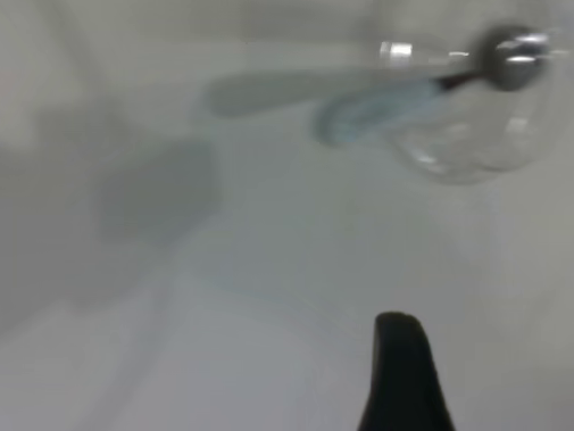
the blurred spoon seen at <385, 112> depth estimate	26 centimeters.
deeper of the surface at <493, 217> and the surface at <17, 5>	The surface at <493, 217>.
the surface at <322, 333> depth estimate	26 centimeters.
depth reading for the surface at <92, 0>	19 centimeters.
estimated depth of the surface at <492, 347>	32 centimeters.
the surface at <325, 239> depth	25 centimeters.
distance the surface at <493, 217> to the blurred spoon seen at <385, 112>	8 centimeters.
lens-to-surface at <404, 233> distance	28 centimeters.
